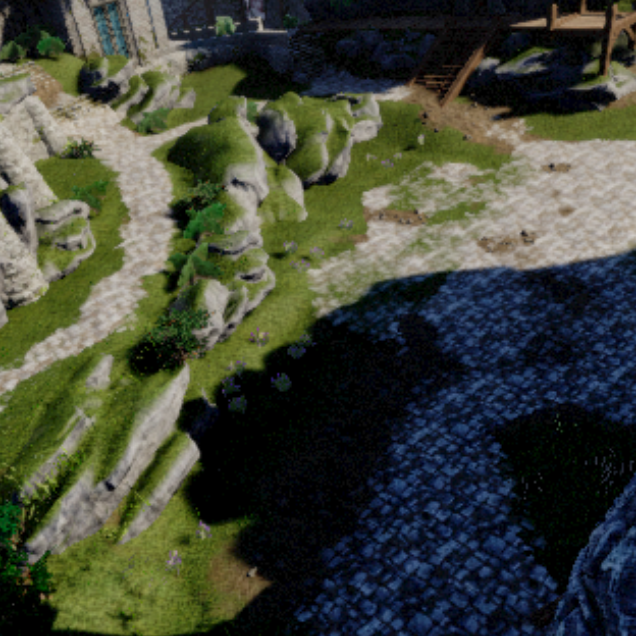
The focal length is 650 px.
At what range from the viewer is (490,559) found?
1493cm

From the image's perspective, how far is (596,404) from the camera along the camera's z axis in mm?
19019

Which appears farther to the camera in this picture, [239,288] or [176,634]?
[239,288]

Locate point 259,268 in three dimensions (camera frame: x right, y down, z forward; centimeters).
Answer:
(-225, -171, 2385)

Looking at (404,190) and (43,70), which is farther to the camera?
(43,70)

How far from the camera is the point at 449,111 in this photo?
3724cm

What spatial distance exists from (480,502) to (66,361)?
12.6 meters

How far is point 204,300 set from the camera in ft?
69.2

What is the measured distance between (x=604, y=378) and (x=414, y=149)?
1913 cm

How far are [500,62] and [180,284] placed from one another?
24262 mm

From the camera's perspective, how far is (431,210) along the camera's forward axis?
29.9 meters

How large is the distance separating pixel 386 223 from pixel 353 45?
1971 cm

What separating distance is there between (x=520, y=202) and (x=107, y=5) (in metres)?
29.3

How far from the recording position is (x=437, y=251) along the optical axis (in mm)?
26690

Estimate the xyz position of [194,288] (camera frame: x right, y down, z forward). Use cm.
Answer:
(-421, -91, 2151)

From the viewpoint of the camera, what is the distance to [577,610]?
4.42 m

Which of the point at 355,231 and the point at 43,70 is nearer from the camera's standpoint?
the point at 355,231

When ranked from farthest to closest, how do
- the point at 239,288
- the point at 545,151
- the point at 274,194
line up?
1. the point at 545,151
2. the point at 274,194
3. the point at 239,288

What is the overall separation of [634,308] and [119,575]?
58.8 ft

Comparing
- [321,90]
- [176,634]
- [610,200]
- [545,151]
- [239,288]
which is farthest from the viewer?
[321,90]

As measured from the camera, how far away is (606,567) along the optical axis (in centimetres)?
417

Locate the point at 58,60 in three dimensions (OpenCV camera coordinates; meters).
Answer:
(-16.12, -15.63, 39.83)

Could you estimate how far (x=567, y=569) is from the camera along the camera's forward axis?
14619 mm
